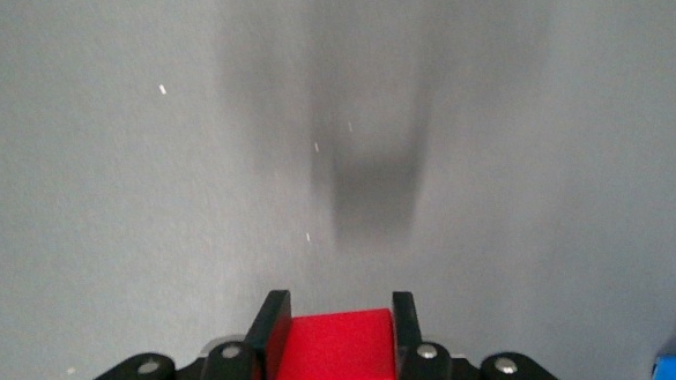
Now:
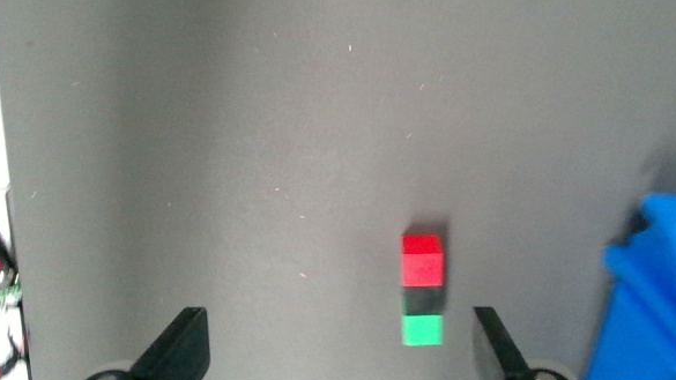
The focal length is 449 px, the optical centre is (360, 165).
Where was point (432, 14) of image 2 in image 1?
[324, 4]
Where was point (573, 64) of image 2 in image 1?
[588, 70]
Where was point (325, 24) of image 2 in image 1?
[111, 45]
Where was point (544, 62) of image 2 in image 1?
[539, 73]
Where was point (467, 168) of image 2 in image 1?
[429, 274]
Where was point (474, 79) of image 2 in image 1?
[420, 117]
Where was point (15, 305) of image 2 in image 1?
out of view
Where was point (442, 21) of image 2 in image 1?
[344, 16]
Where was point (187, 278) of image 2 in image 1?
out of view
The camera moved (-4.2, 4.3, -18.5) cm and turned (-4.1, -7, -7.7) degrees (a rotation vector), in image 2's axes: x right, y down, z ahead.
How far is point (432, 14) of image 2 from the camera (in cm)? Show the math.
Same point in image 1: (324, 4)
Lens distortion: small
With the camera's turn undone = (324, 4) rotated by (4.1, 7, 7.7) degrees = (403, -33)
Disparity in y = -33 - 14 = -47 px
Pixels from centre = -33 - 165 = -198 px
Depth = (focal length · move down - pixels from centre · move ahead) / disparity = (449 · 4.3 - (-198) · (-18.5)) / (-47) = (1930.7 - 3663) / (-47) = -1732.3 / (-47) = 36.9 cm
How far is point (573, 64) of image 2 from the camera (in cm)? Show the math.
Same point in image 1: (588, 70)
Lens distortion: small
With the camera's turn undone = (588, 70) rotated by (4.1, 7, 7.7) degrees = (681, 66)
Disparity in x = 681 - 573 = 108 px
Pixels from centre = 681 - 360 = 321 px
Depth = (focal length · move right - pixels from centre · move ahead) / disparity = (449 · (-4.2) - 321 · (-18.5)) / 108 = (-1885.8 - (-5938.5)) / 108 = 4052.7 / 108 = 37.5 cm
